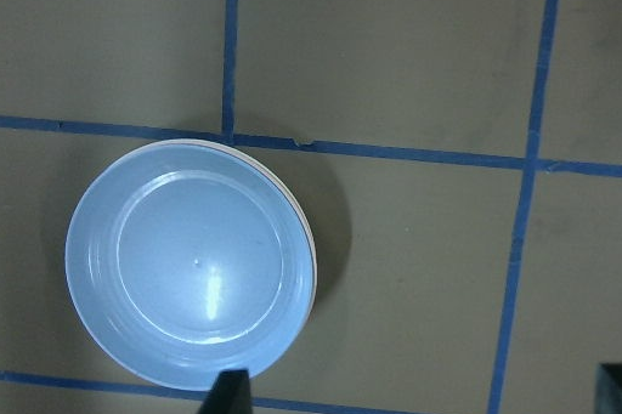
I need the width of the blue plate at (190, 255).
About 20.3 centimetres.
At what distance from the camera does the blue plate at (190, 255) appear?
The blue plate at (190, 255) sits about 48.4 centimetres away.
